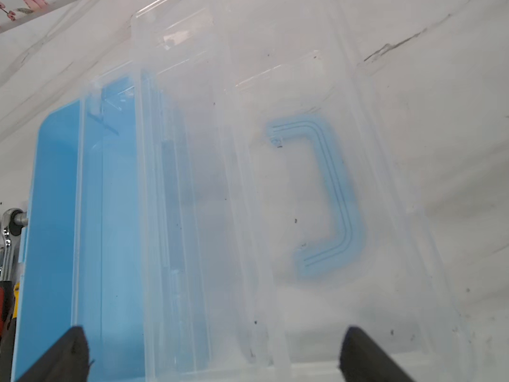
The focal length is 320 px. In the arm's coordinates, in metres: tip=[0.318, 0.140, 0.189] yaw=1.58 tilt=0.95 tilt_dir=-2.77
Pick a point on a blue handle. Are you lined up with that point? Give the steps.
Blue handle: at (326, 256)
Spot straight below the gripper: (311, 325)
Gap right in the picture: about 0.018 m
Gap up in the picture: about 0.047 m
Picture right, in the arm's axes = (cos(yaw), sin(yaw)) = (cos(1.58), sin(1.58)) = (-0.009, 1.000)
Picture up, in the arm's axes = (-sin(yaw), cos(yaw)) = (-1.000, -0.009)
Move = gap right * picture right + gap up * picture up = 0.018 * (-0.009, 1.000) + 0.047 * (-1.000, -0.009) = (-0.047, 0.018) m
Goal = tip + move = (0.318, 0.140) + (-0.047, 0.018) = (0.271, 0.158) m
Length of the move = sqrt((-0.047)^2 + 0.018^2) = 0.050 m
Lined up (within 0.02 m)? 0.050 >= 0.02, so no
